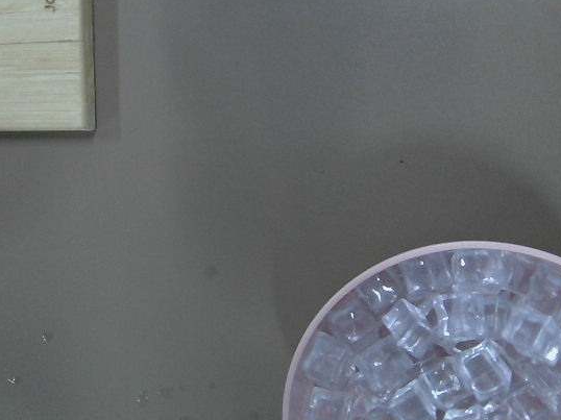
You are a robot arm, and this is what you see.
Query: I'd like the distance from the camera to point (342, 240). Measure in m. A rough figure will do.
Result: 0.35 metres
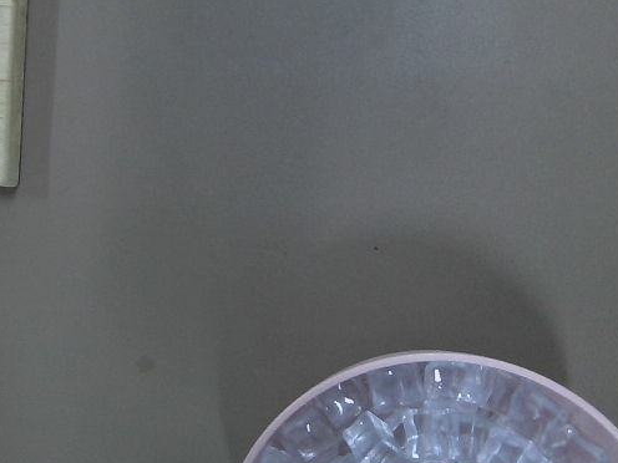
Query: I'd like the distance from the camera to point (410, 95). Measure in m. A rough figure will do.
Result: 0.34 metres
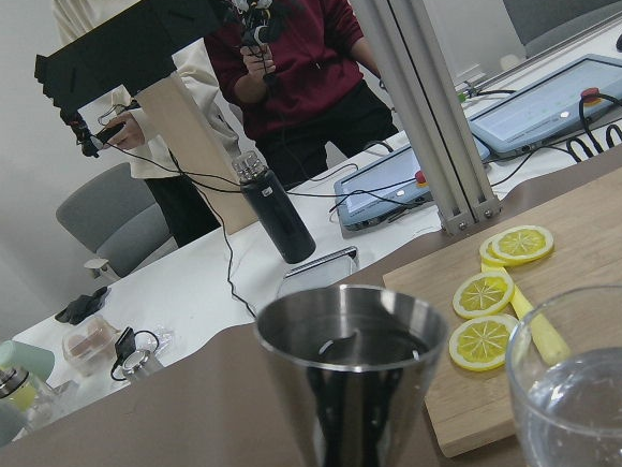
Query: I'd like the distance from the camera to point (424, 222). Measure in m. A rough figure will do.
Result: 0.86 metres
